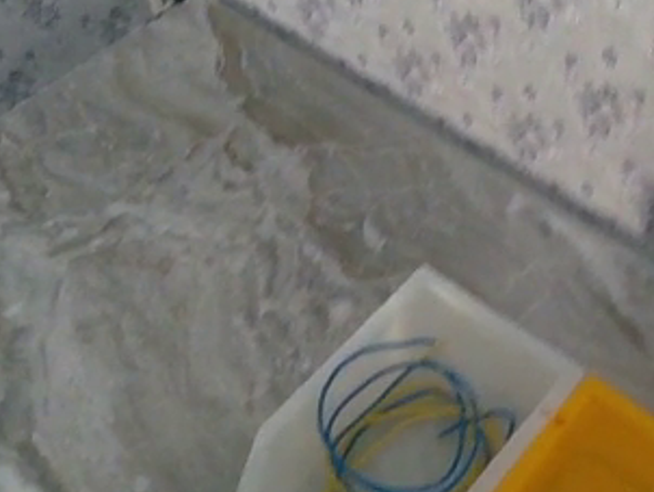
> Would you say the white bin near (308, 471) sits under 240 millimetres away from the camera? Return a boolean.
False
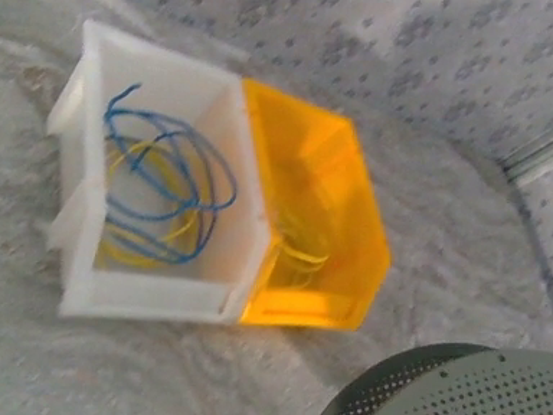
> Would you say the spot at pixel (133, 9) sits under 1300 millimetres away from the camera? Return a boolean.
True
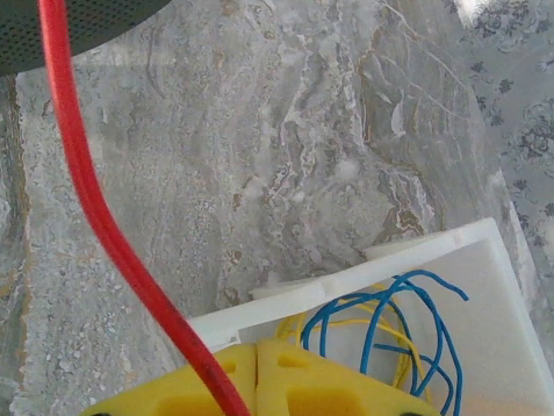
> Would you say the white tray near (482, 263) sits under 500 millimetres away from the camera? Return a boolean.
True
